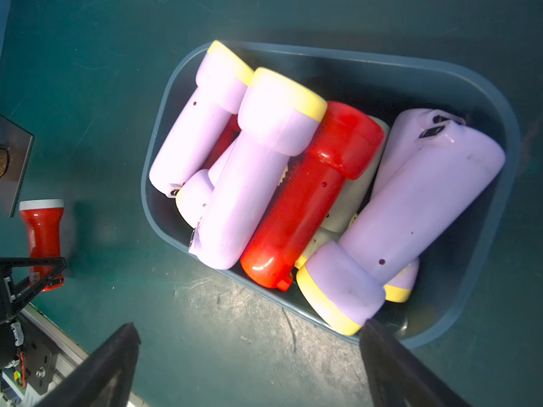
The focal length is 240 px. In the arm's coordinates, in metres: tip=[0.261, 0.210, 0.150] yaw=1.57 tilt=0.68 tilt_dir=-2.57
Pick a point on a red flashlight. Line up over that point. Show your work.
Red flashlight: at (310, 200)
Where the gripper would land: (291, 299)
Gap right in the picture ≈ 0.015 m
Gap up in the picture ≈ 0.061 m
Picture right, in the arm's axes = (cos(yaw), sin(yaw)) = (cos(1.57), sin(1.57)) = (0.001, 1.000)
Picture up, in the arm's axes = (-sin(yaw), cos(yaw)) = (-1.000, 0.001)
Move = gap right × picture right + gap up × picture up = 0.015 × (0.001, 1.000) + 0.061 × (-1.000, 0.001) = (-0.061, 0.015) m
Goal = tip + move = (0.261, 0.210) + (-0.061, 0.015) = (0.200, 0.225) m
Distance to move = √((-0.061)² + 0.015²) = 0.063 m
Lined up already (within 0.02 m)? 0.063 ≥ 0.02, so no
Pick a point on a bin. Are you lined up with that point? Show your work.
Bin: at (513, 148)
Where the gripper would land: (291, 299)
Gap right in the picture ≈ 0.116 m
Gap up in the picture ≈ 0.083 m
Picture right, in the arm's axes = (cos(yaw), sin(yaw)) = (cos(1.57), sin(1.57)) = (0.001, 1.000)
Picture up, in the arm's axes = (-sin(yaw), cos(yaw)) = (-1.000, 0.001)
Move = gap right × picture right + gap up × picture up = 0.116 × (0.001, 1.000) + 0.083 × (-1.000, 0.001) = (-0.083, 0.116) m
Goal = tip + move = (0.261, 0.210) + (-0.083, 0.116) = (0.178, 0.326) m
Distance to move = √((-0.083)² + 0.116²) = 0.143 m
Lined up (within 0.02 m)? 0.143 ≥ 0.02, so no
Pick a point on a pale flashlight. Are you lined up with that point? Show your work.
Pale flashlight: at (353, 196)
Where the gripper would land: (291, 299)
Gap right in the picture ≈ 0.041 m
Gap up in the picture ≈ 0.067 m
Picture right, in the arm's axes = (cos(yaw), sin(yaw)) = (cos(1.57), sin(1.57)) = (0.001, 1.000)
Picture up, in the arm's axes = (-sin(yaw), cos(yaw)) = (-1.000, 0.001)
Move = gap right × picture right + gap up × picture up = 0.041 × (0.001, 1.000) + 0.067 × (-1.000, 0.001) = (-0.067, 0.041) m
Goal = tip + move = (0.261, 0.210) + (-0.067, 0.041) = (0.194, 0.251) m
Distance to move = √((-0.067)² + 0.041²) = 0.079 m
Lined up (within 0.02 m)? 0.079 ≥ 0.02, so no
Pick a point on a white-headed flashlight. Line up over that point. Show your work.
White-headed flashlight: at (41, 237)
Where the gripper would land: (291, 299)
Gap right in the picture ≈ -0.344 m
Gap up in the picture ≈ 0.034 m
Picture right, in the arm's axes = (cos(yaw), sin(yaw)) = (cos(1.57), sin(1.57)) = (0.001, 1.000)
Picture up, in the arm's axes = (-sin(yaw), cos(yaw)) = (-1.000, 0.001)
Move = gap right × picture right + gap up × picture up = -0.344 × (0.001, 1.000) + 0.034 × (-1.000, 0.001) = (-0.034, -0.344) m
Goal = tip + move = (0.261, 0.210) + (-0.034, -0.344) = (0.227, -0.134) m
Distance to move = √((-0.034)² + (-0.344)²) = 0.346 m
Lined up already (within 0.02 m)? 0.346 ≥ 0.02, so no
